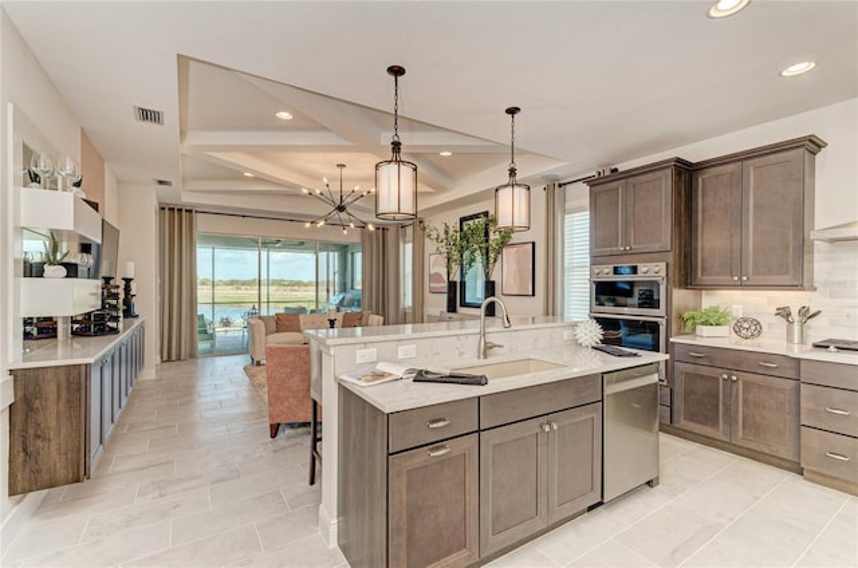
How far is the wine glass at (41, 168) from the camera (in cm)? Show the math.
Endpoints: (41, 153), (41, 187)
Physical size ≈ 21.5 cm
Size in pixels = 187 − 153 = 34 px
Focal length ≈ 400 px
Depth = focal length × physical size ÷ size in pixels = 400 × 21.5 ÷ 34 = 252.9 cm
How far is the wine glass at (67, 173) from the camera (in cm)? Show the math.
Endpoints: (69, 157), (69, 190)
Physical size ≈ 21.9 cm
Size in pixels = 190 − 157 = 33 px
Depth = focal length × physical size ÷ size in pixels = 400 × 21.9 ÷ 33 = 265.5 cm
